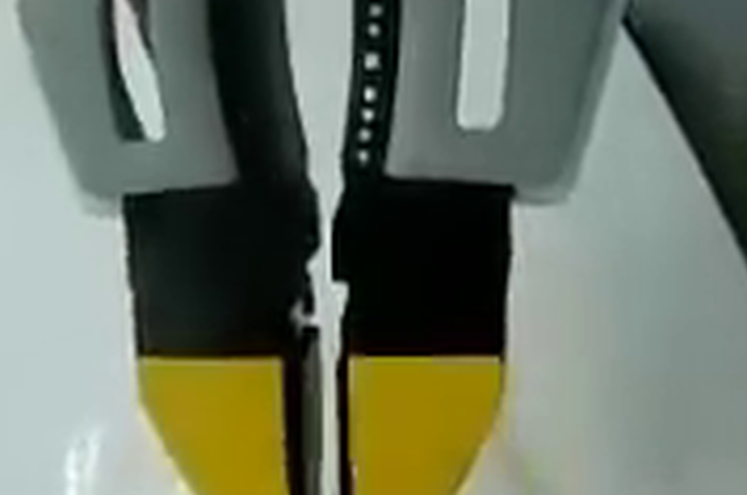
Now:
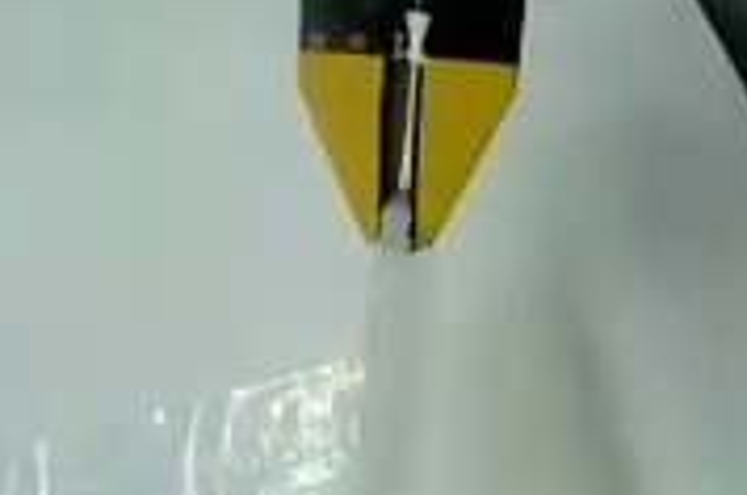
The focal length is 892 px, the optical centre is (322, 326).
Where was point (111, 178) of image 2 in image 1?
[23, 213]
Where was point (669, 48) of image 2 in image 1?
hidden
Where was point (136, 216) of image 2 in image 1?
[48, 252]
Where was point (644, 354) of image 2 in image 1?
[571, 385]
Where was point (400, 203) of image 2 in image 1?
moved
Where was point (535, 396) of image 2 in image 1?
hidden
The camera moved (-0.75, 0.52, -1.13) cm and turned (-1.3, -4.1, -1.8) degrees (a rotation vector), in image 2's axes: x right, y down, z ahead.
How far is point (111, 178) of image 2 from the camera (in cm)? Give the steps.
Match in image 1: (23, 213)
Lens distortion: too large to triangulate
Estimated depth ≈ 41.0 cm
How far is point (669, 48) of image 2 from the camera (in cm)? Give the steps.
Match in image 1: hidden, so can't triangulate
Estimated depth ≈ 30.6 cm
